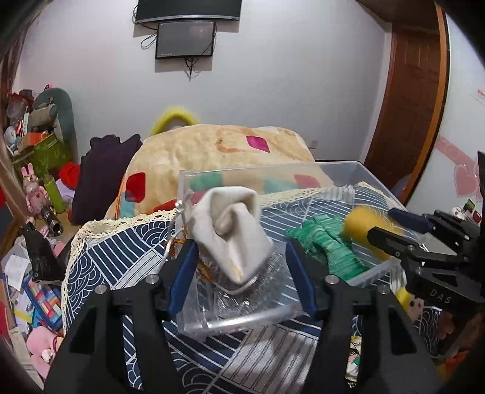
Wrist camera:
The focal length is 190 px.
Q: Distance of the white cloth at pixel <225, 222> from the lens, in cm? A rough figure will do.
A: 12
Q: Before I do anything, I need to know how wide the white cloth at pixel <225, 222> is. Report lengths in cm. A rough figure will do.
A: 6
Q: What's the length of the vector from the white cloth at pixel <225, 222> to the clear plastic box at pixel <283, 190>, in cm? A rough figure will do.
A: 15
